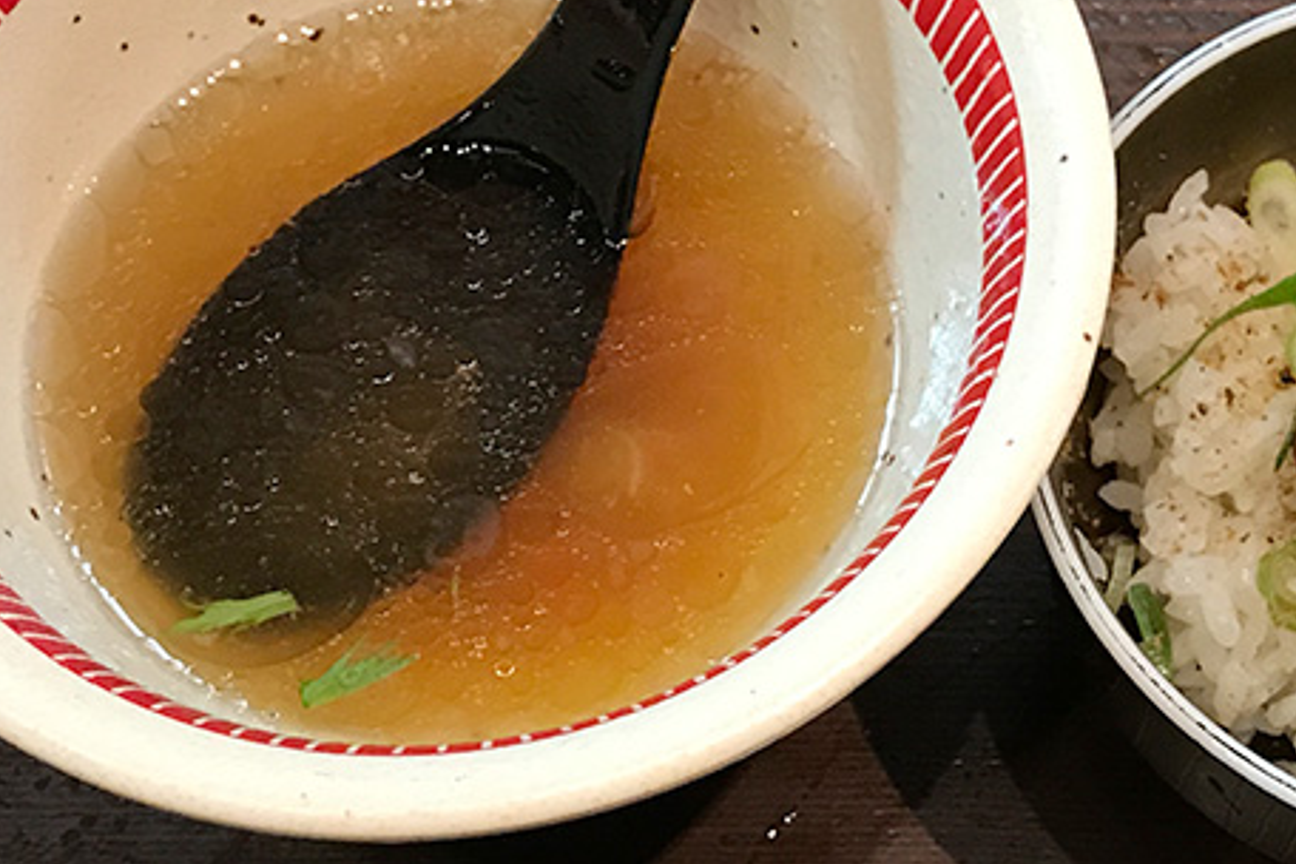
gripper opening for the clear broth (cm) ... 9.8
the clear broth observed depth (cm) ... 31.2
